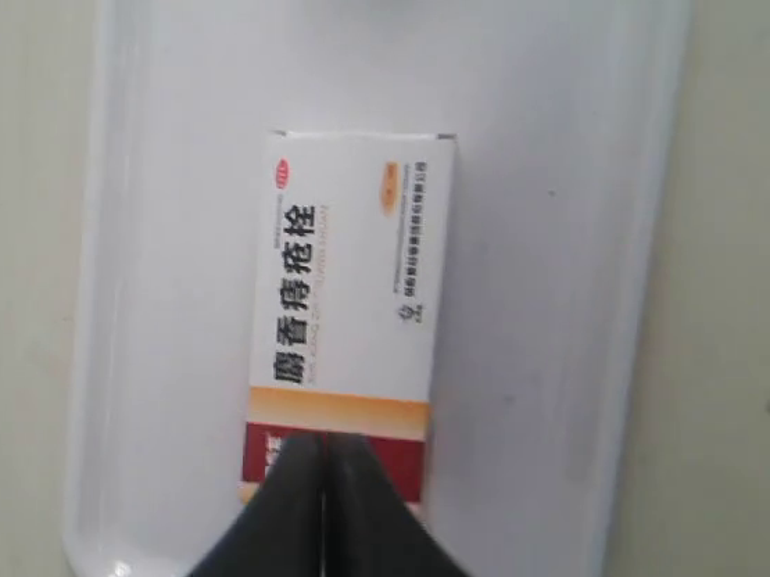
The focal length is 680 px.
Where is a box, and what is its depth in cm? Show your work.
Position in the image: (355, 204)
Edge pixels: (254, 310), (436, 324)
Span in pixels = √((436 − 254)² + (324 − 310)²) = 183 px
True span ≈ 5.9 cm
Distance from the camera = focal length × true span / span in pixels = 680 × 5.9 / 183 = 21.9 cm
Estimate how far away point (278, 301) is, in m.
0.22
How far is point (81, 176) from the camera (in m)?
0.27
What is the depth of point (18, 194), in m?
0.27
